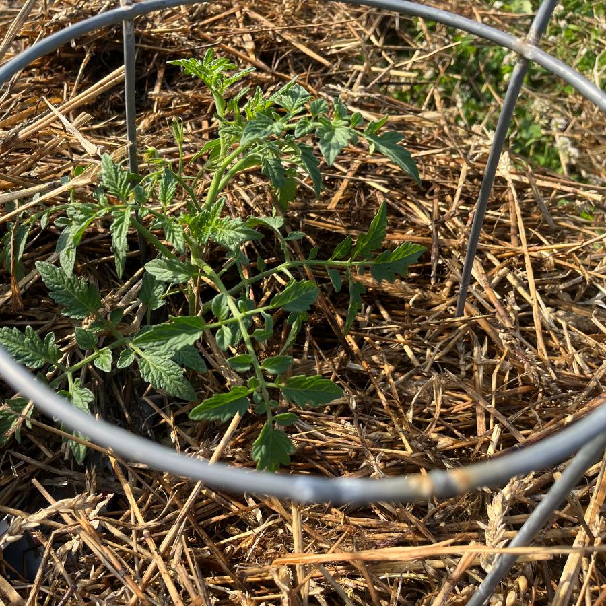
i need the depth for the plant stem at (241, 330)
1. 10.8 inches
2. 23.2 inches
2.
